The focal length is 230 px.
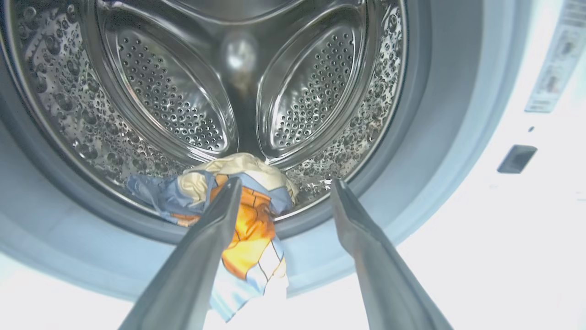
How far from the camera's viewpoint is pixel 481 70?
9.7 centimetres

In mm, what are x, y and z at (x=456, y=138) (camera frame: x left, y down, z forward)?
(-88, -11, 118)

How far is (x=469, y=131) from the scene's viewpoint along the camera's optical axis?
114 mm

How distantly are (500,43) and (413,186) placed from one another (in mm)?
88

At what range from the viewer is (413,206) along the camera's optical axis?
0.145 m

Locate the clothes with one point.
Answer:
(247,229)

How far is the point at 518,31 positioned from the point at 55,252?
11.73 inches

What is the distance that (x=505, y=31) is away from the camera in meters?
0.086

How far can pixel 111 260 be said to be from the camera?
0.187m

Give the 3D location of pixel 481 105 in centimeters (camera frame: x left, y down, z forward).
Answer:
(-9.2, -2.5, 10.6)

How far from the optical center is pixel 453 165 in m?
0.126

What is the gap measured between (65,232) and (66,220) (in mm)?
11

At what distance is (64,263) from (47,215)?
3.9 centimetres

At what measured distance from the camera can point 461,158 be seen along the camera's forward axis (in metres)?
0.123

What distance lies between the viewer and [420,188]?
0.464 ft
